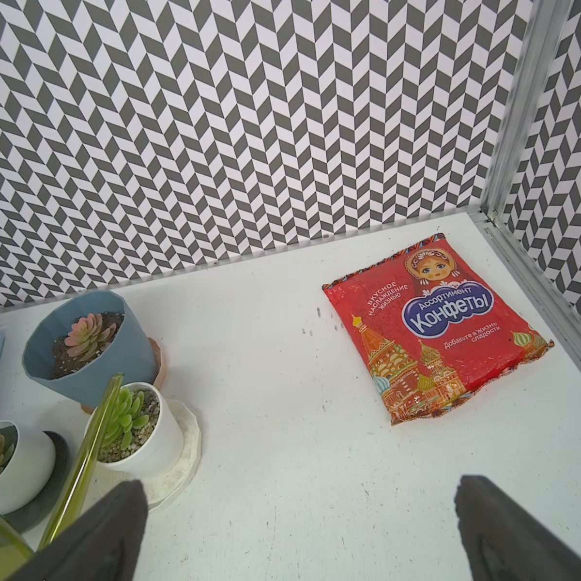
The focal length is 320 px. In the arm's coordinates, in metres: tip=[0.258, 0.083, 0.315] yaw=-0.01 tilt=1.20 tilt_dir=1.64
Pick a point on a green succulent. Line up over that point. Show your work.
Green succulent: at (126, 417)
Where the gripper would land: (345, 578)
Offset right in the image ~ -0.225 m
Offset up in the image ~ 0.128 m
Image right, in the arm's axes = (cos(yaw), sin(yaw)) = (cos(-0.01), sin(-0.01)) = (1.000, -0.010)
Image up, in the arm's axes = (-sin(yaw), cos(yaw)) = (0.010, 1.000)
Move = offset right * image right + offset up * image up = -0.225 * (1.000, -0.010) + 0.128 * (0.010, 1.000) = (-0.224, 0.130) m
New position = tip + move = (0.258, 0.083) + (-0.224, 0.130) = (0.034, 0.213) m
Distance to move = sqrt((-0.224)**2 + 0.130**2) = 0.259 m
Lined up before the move (within 0.02 m)? 0.259 >= 0.02, so no
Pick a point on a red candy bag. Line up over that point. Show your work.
Red candy bag: at (431, 326)
Where the gripper would land: (345, 578)
Offset right in the image ~ 0.144 m
Offset up in the image ~ 0.241 m
Image right, in the arm's axes = (cos(yaw), sin(yaw)) = (cos(-0.01), sin(-0.01)) = (1.000, -0.010)
Image up, in the arm's axes = (-sin(yaw), cos(yaw)) = (0.010, 1.000)
Move = offset right * image right + offset up * image up = 0.144 * (1.000, -0.010) + 0.241 * (0.010, 1.000) = (0.146, 0.240) m
New position = tip + move = (0.258, 0.083) + (0.146, 0.240) = (0.404, 0.323) m
Distance to move = sqrt(0.146**2 + 0.240**2) = 0.281 m
Lined up before the move (within 0.02 m)? 0.281 >= 0.02, so no
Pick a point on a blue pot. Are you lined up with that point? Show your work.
Blue pot: at (94, 368)
Where the gripper would land: (345, 578)
Offset right in the image ~ -0.279 m
Offset up in the image ~ 0.183 m
Image right, in the arm's axes = (cos(yaw), sin(yaw)) = (cos(-0.01), sin(-0.01)) = (1.000, -0.010)
Image up, in the arm's axes = (-sin(yaw), cos(yaw)) = (0.010, 1.000)
Move = offset right * image right + offset up * image up = -0.279 * (1.000, -0.010) + 0.183 * (0.010, 1.000) = (-0.277, 0.186) m
New position = tip + move = (0.258, 0.083) + (-0.277, 0.186) = (-0.019, 0.269) m
Distance to move = sqrt((-0.277)**2 + 0.186**2) = 0.334 m
Lined up (within 0.02 m)? 0.334 >= 0.02, so no
